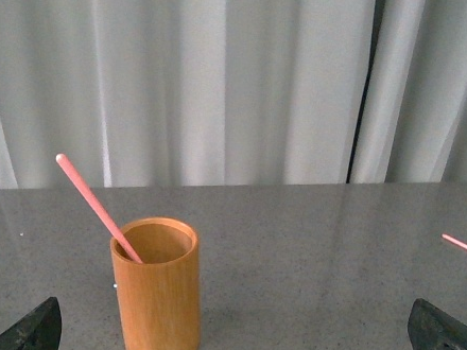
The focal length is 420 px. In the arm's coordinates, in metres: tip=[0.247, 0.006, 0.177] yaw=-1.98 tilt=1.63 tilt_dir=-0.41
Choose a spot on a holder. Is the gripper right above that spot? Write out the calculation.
Holder: at (159, 300)
Where the gripper would land: below the image
Gap right in the image ≈ -0.040 m
Gap up in the image ≈ 0.210 m
Image right, in the arm's axes = (cos(yaw), sin(yaw)) = (cos(-1.98), sin(-1.98)) = (-0.398, -0.917)
Image up, in the arm's axes = (-sin(yaw), cos(yaw)) = (0.917, -0.398)
Move = gap right × image right + gap up × image up = -0.040 × (-0.398, -0.917) + 0.210 × (0.917, -0.398) = (0.208, -0.047) m
Goal = tip + move = (0.247, 0.006) + (0.208, -0.047) = (0.455, -0.041) m
Distance to move = √(0.208² + (-0.047)²) = 0.213 m
Lined up (within 0.02 m)? 0.213 ≥ 0.02, so no
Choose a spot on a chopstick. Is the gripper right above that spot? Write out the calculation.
Chopstick: at (96, 205)
Where the gripper would land: below the image
Gap right in the image ≈ -0.092 m
Gap up in the image ≈ 0.242 m
Image right, in the arm's axes = (cos(yaw), sin(yaw)) = (cos(-1.98), sin(-1.98)) = (-0.398, -0.917)
Image up, in the arm's axes = (-sin(yaw), cos(yaw)) = (0.917, -0.398)
Move = gap right × image right + gap up × image up = -0.092 × (-0.398, -0.917) + 0.242 × (0.917, -0.398) = (0.259, -0.012) m
Goal = tip + move = (0.247, 0.006) + (0.259, -0.012) = (0.506, -0.006) m
Distance to move = √(0.259² + (-0.012)²) = 0.259 m
Lined up (within 0.02 m)? 0.259 ≥ 0.02, so no
